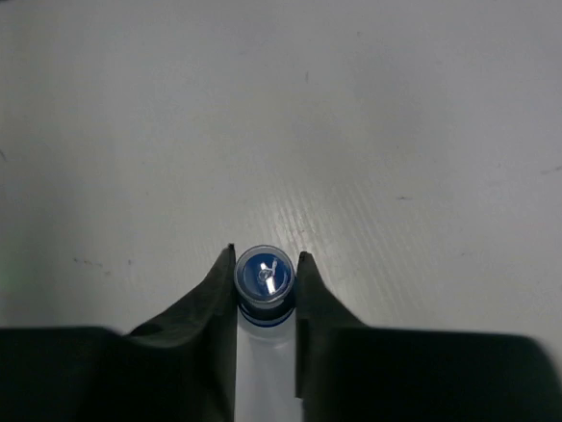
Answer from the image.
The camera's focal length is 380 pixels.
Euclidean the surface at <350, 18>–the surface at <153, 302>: 255mm
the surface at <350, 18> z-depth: 296mm
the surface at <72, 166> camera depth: 268mm
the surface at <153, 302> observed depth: 232mm
